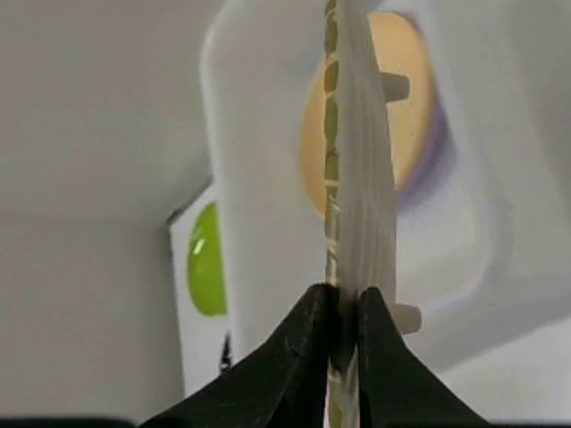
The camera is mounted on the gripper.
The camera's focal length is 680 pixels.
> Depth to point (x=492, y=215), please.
365 mm
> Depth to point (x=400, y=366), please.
96 mm
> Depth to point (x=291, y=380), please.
92 mm
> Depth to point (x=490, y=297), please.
372 mm
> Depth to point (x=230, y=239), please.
634 mm
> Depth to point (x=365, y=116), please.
172 mm
